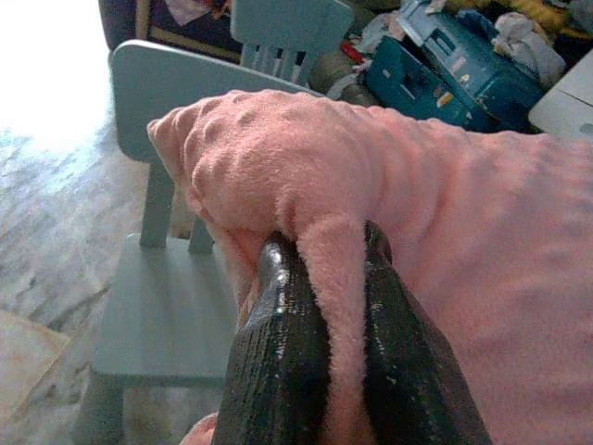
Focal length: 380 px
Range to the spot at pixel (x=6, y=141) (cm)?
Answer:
The spot at pixel (x=6, y=141) is at a depth of 111.0cm.
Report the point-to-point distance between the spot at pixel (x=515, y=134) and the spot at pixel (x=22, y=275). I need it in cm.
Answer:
Taking depth into account, the spot at pixel (x=515, y=134) and the spot at pixel (x=22, y=275) are 100.6cm apart.
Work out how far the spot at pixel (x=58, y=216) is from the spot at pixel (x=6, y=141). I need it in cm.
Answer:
Measured in 3D, the distance from the spot at pixel (x=58, y=216) to the spot at pixel (x=6, y=141) is 34.9cm.
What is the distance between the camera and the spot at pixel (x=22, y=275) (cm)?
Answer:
The depth of the spot at pixel (x=22, y=275) is 85.0cm.
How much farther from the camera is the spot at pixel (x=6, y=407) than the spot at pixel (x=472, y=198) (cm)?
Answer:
The depth gap between the spot at pixel (x=472, y=198) and the farther spot at pixel (x=6, y=407) is 57.0cm.
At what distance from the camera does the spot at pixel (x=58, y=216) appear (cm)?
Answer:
The camera is separated from the spot at pixel (x=58, y=216) by 98.4cm.
